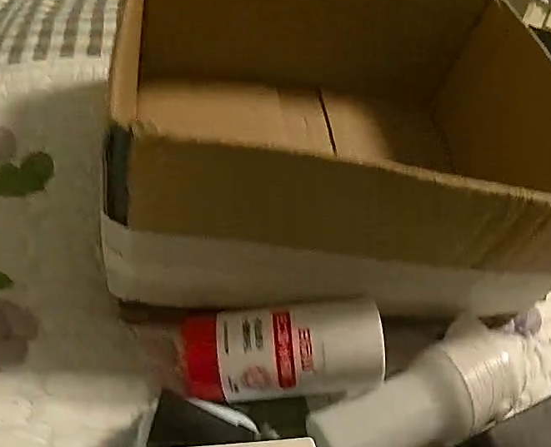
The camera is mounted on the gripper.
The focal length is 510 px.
Is the spot at pixel x=450, y=52 in front of the spot at pixel x=362, y=417, as seen from the camera?
no
Locate the cardboard box and estimate the distance from the camera (cm). Write "unknown" for anything that's not in the picture.
x=350, y=191, 15.5 cm
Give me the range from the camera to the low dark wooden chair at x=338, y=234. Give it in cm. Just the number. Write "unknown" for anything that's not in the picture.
unknown
Please estimate how far the spot at pixel x=515, y=193 lies from the spot at pixel x=277, y=336. Give it in cm. Just the number.
10.1
